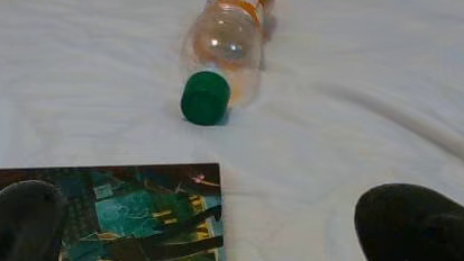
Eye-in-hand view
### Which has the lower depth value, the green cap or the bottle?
The green cap

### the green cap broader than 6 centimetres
No

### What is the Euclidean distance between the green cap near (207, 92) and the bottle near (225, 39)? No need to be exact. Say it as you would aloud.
Eight centimetres

